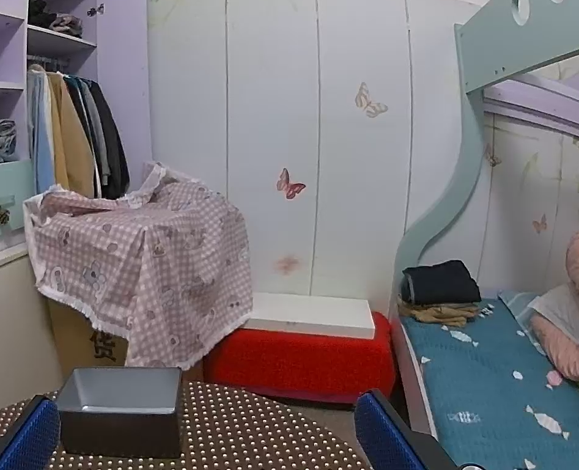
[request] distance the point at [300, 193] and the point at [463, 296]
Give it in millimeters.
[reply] 800 mm
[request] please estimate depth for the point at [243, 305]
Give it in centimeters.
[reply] Roughly 147.3 cm.
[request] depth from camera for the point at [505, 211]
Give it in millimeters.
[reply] 1542 mm or so.
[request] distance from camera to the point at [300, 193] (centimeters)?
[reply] It's roughly 164.5 cm from the lens.
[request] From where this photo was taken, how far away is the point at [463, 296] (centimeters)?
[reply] Estimated at 137.5 cm.
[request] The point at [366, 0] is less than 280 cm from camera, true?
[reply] yes
